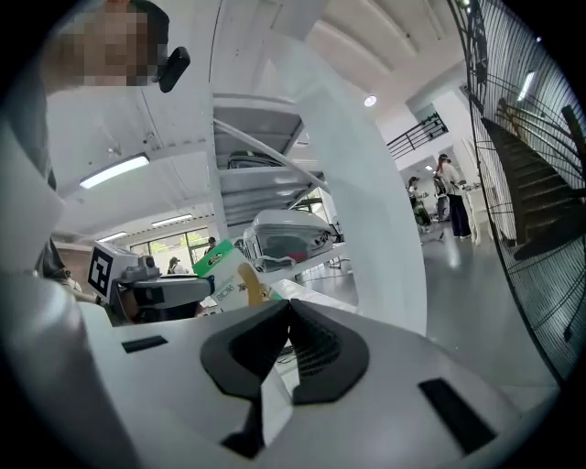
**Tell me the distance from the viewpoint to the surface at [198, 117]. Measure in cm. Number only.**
126.9

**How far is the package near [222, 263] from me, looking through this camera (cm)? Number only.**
18.1

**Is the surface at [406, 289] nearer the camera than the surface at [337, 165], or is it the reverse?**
surface at [406, 289]

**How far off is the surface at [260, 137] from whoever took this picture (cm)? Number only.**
84.9

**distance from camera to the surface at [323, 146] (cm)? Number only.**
52.8

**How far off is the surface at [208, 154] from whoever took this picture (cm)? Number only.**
41.7

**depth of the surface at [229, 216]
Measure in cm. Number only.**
107.0

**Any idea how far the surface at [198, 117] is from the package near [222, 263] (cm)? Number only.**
219.1

